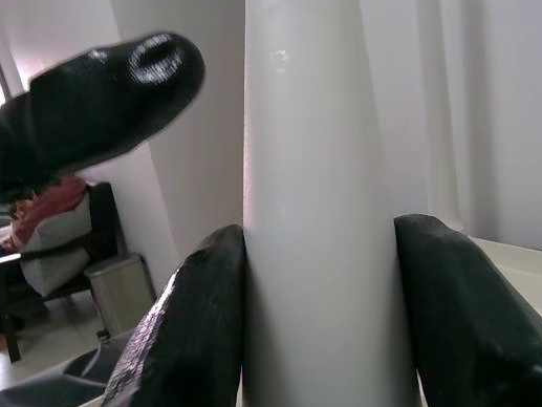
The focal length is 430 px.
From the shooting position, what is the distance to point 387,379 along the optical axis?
2.77 inches

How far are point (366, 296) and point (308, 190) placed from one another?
0.022 meters

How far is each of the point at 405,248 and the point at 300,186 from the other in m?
0.023

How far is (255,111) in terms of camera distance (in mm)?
92

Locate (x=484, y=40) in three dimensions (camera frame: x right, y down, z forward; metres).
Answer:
(0.276, -0.210, 0.536)

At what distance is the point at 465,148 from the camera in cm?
57.6

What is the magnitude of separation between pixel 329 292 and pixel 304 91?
0.040m

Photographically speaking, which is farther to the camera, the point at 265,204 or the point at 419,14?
the point at 419,14

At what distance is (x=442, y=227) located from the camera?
8.1cm

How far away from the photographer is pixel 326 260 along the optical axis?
75 mm

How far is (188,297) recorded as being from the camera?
0.066m

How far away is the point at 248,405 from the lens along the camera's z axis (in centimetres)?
7.8

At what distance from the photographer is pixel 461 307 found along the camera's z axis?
6.0 cm

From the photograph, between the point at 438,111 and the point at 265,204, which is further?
the point at 438,111

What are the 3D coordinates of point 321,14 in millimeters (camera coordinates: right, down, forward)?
(11, -40, 89)

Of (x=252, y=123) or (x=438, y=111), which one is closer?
(x=252, y=123)

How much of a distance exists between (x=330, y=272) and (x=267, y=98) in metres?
0.039

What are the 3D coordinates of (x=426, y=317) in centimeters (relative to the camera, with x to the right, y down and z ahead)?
(2.6, 1.9, 7.0)

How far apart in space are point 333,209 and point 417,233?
1.6 cm

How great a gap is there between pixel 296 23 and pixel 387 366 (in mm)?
70

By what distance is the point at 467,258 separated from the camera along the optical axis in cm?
6.7
